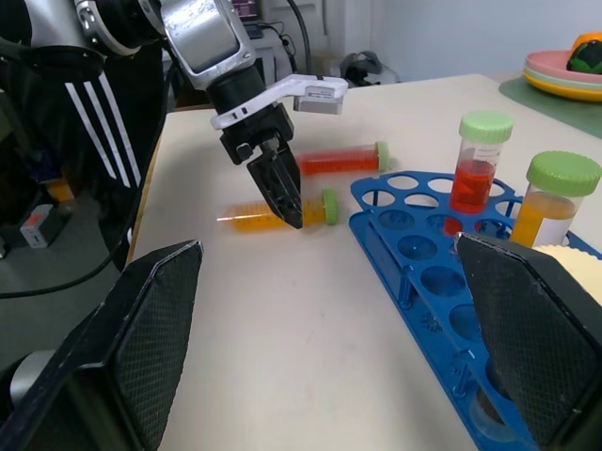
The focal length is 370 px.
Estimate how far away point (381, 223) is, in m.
0.30
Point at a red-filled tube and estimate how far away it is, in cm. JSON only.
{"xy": [340, 158], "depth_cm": 42.6}
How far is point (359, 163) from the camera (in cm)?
42.6
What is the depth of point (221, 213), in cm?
39.2
